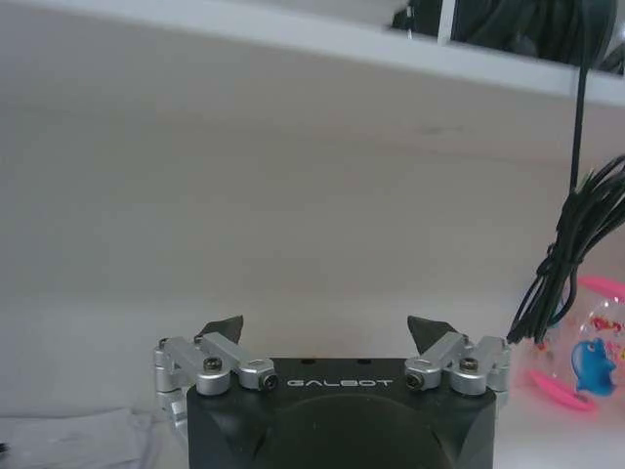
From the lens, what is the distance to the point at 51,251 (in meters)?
0.40

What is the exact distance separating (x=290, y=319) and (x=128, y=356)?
19.1cm

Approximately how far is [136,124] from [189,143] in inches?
2.26

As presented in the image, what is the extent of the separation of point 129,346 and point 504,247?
1.679 feet

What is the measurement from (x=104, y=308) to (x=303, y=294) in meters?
0.23

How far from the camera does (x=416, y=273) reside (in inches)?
20.32

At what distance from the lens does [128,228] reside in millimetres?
417

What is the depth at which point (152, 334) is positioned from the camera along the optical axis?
1.431ft

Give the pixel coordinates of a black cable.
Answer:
[562, 265]

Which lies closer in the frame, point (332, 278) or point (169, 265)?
point (169, 265)

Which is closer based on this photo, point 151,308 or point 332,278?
point 151,308

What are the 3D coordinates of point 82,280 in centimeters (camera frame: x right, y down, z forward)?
(-24.5, 4.7, 41.2)

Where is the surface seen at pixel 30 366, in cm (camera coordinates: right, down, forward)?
(-29.9, 14.0, 40.8)

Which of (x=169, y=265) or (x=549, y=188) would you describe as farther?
(x=549, y=188)

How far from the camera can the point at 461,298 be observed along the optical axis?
53.9 centimetres

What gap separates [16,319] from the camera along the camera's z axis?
0.40 metres

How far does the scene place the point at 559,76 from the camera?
0.24 m

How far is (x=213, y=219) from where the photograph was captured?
1.440 feet
